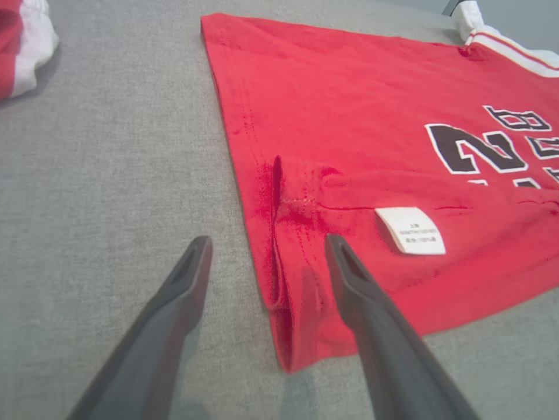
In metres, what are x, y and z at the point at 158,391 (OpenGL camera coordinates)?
(-0.027, -0.040, -0.064)

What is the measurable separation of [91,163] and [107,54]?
94 mm

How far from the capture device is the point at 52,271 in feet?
0.390

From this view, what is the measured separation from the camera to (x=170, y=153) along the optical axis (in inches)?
6.18

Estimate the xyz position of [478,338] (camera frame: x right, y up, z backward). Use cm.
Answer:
(10.7, -6.9, -15.7)

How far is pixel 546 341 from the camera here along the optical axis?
0.169m

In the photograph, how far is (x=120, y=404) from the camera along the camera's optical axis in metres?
0.055

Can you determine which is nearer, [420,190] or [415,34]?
[420,190]

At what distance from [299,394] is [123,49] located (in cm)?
23.4

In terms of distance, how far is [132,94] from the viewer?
17.3 cm

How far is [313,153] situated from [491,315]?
13.6 cm

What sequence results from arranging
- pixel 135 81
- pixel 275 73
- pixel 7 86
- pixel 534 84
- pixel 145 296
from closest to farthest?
1. pixel 145 296
2. pixel 7 86
3. pixel 135 81
4. pixel 275 73
5. pixel 534 84

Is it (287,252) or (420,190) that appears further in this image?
(420,190)

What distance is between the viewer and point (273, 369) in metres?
0.125

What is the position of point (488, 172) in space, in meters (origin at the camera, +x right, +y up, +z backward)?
(0.145, 0.026, -0.201)

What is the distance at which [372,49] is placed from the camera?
25.0cm

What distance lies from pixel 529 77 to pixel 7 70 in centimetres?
43.4

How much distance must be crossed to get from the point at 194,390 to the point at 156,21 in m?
0.254

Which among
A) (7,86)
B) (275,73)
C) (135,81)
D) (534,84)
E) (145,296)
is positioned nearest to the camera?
(145,296)

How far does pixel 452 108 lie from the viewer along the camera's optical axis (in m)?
0.232

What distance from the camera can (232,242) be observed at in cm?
14.2

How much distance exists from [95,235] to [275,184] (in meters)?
0.088

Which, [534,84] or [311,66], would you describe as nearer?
[311,66]
